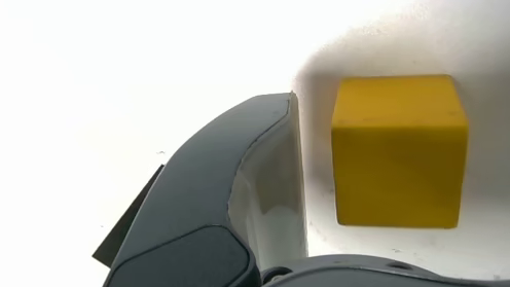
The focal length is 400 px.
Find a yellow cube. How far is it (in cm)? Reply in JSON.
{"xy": [400, 128], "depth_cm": 12.0}
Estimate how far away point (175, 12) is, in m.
0.158
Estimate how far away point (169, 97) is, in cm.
17.7
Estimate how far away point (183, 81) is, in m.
0.172
